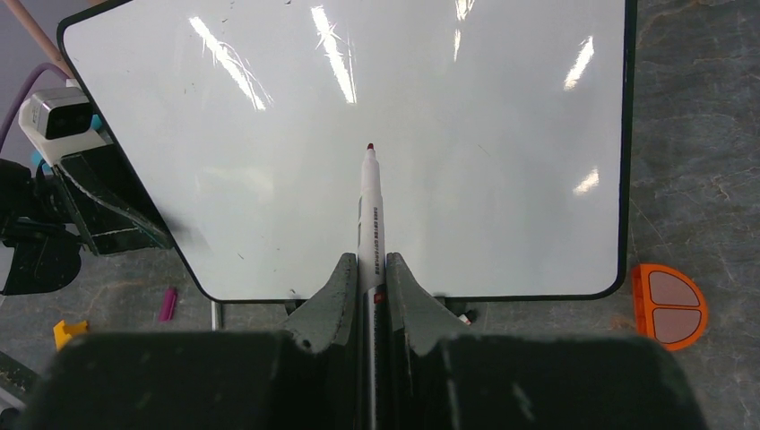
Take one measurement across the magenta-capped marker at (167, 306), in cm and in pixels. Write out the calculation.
Physical span ~ 4.2 cm
Opposite edges: (164, 321), (173, 287)
Span in pixels = sqrt((173 - 164)**2 + (321 - 287)**2) = 35 px
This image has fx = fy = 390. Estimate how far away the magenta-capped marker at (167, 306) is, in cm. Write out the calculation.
Depth = focal length * physical span / span in pixels = 390 * 4.2 / 35 = 46.8 cm
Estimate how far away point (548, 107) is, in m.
0.245
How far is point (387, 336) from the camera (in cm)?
10.2
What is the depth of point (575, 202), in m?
0.273
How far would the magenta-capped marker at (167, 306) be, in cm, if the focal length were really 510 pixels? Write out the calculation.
Depth = focal length * physical span / span in pixels = 510 * 4.2 / 35 = 61.2 cm
